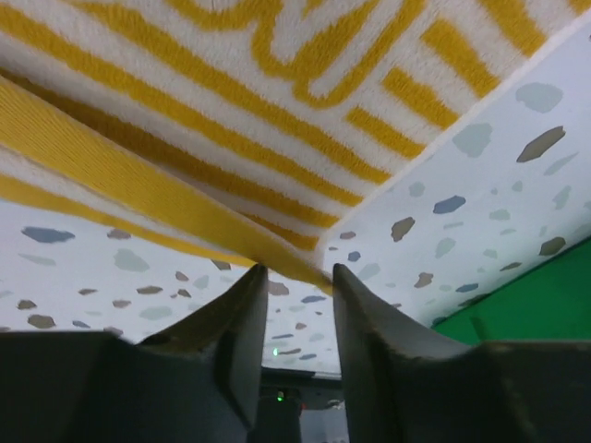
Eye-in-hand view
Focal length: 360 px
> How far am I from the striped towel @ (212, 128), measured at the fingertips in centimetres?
Approx. 6.6 cm.
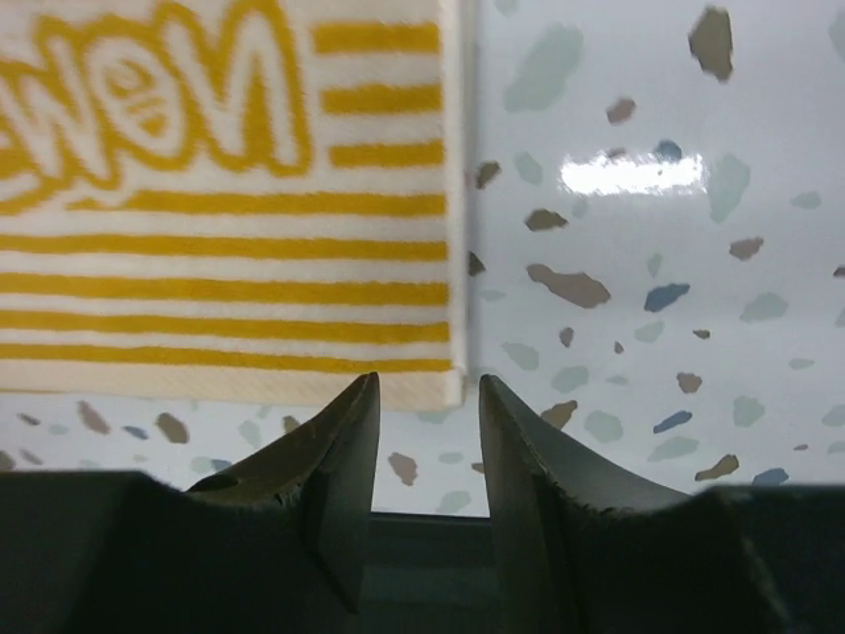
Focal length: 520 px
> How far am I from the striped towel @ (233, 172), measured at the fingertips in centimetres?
Approx. 9.5 cm.
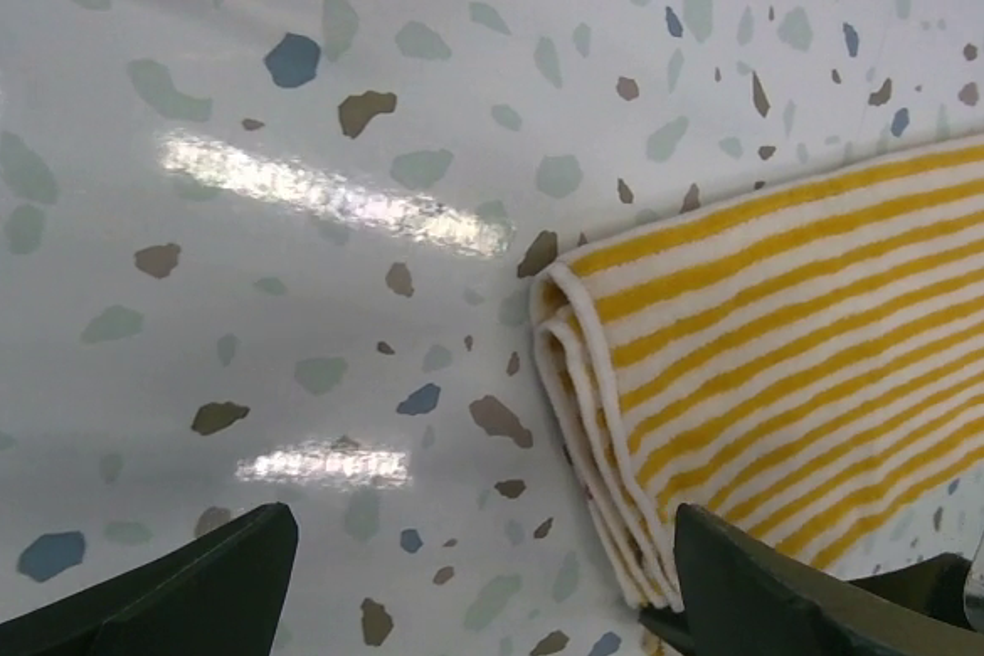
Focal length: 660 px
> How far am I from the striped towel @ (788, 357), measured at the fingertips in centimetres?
Approx. 20.3 cm.
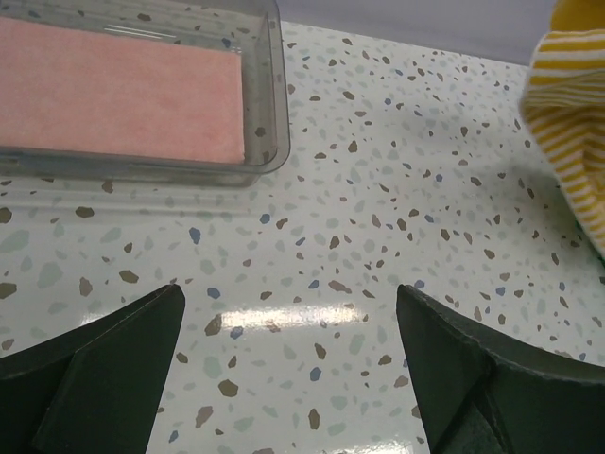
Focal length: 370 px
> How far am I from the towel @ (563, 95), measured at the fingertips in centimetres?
Approx. 44.2 cm.
